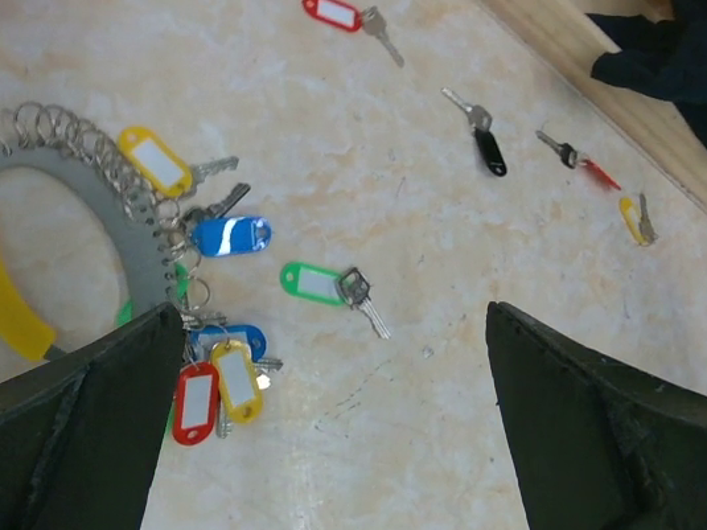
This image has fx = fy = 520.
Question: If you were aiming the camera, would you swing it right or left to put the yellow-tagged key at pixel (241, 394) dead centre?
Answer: left

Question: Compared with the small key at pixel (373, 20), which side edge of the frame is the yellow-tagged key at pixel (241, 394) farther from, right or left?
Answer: right

